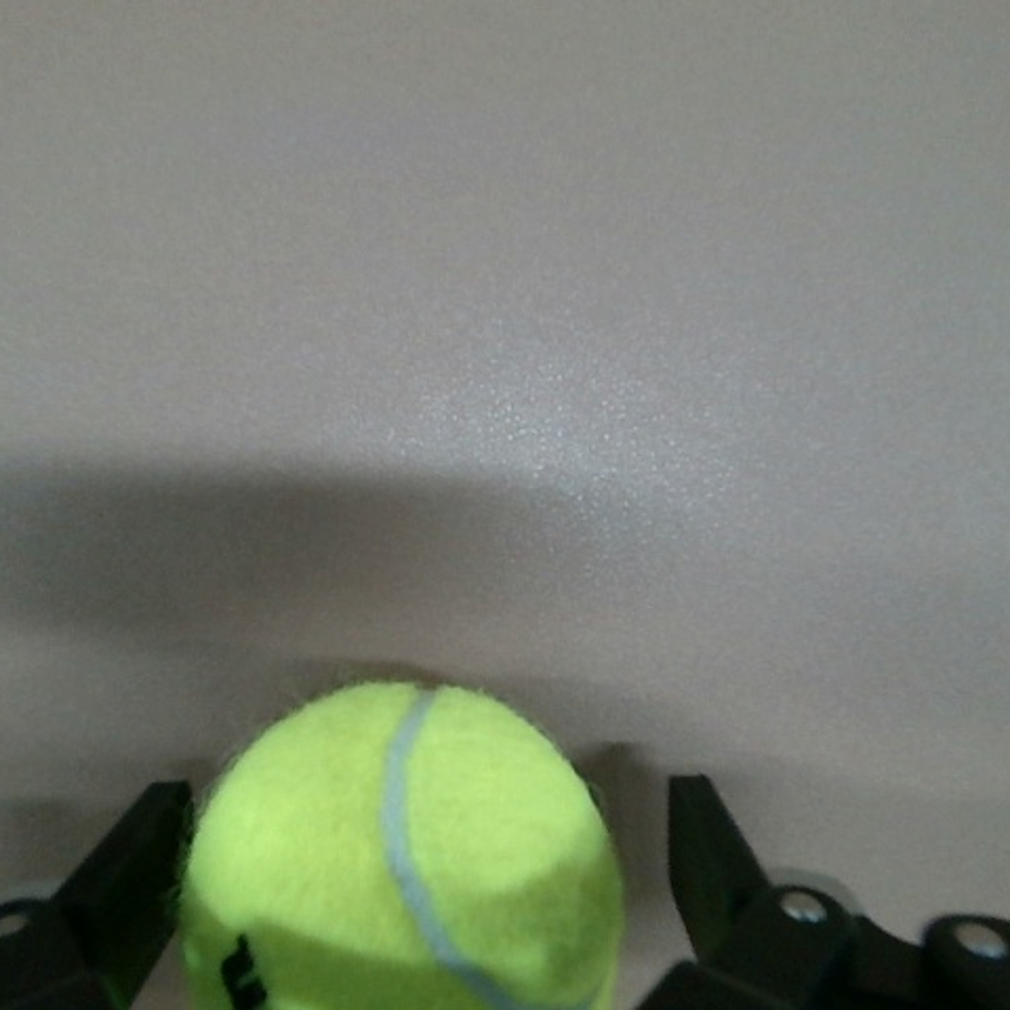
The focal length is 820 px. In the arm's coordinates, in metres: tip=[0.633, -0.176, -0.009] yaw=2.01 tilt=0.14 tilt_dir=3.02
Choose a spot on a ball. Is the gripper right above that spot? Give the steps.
Ball: pixel (405, 851)
Where the gripper would land: (433, 804)
Gap right in the image ≈ -0.005 m
Gap up in the image ≈ 0.016 m (as if seen from straight overhead; perspective puts the point's pixel below the landing spot)
Image right, in the arm's axes = (cos(yaw), sin(yaw)) = (cos(2.01), sin(2.01)) = (-0.425, 0.905)
Image up, in the arm's axes = (-sin(yaw), cos(yaw)) = (-0.905, -0.425)
Move = gap right × image right + gap up × image up = -0.005 × (-0.425, 0.905) + 0.016 × (-0.905, -0.425) = (-0.012, -0.011) m
Goal = tip + move = (0.633, -0.176) + (-0.012, -0.011) = (0.621, -0.187) m
Distance to move = √((-0.012)² + (-0.011)²) = 0.016 m
Lined up (within 0.02 m)? 0.016 < 0.02, so yes
